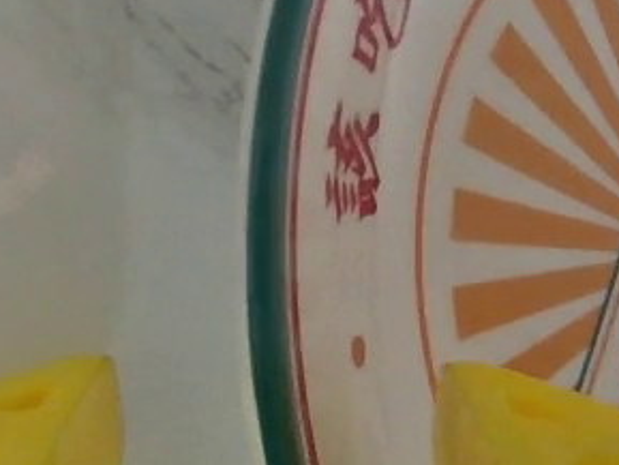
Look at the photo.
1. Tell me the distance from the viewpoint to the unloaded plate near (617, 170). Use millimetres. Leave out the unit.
139
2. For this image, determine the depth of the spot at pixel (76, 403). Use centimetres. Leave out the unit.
8.3
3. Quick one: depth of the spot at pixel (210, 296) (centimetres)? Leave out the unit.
10.5
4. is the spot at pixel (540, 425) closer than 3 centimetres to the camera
No
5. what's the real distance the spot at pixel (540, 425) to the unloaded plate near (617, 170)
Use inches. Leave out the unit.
2.8
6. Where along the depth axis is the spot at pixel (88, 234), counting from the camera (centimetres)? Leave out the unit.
9.6
